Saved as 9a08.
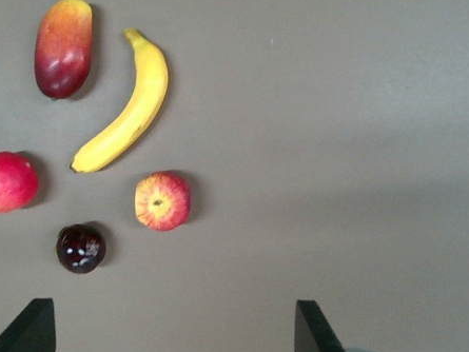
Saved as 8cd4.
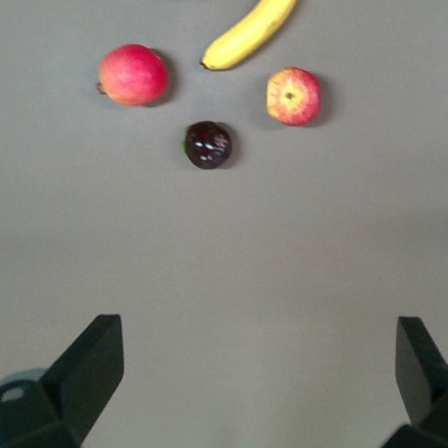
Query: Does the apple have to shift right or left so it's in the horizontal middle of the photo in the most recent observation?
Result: Left
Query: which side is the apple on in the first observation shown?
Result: Left
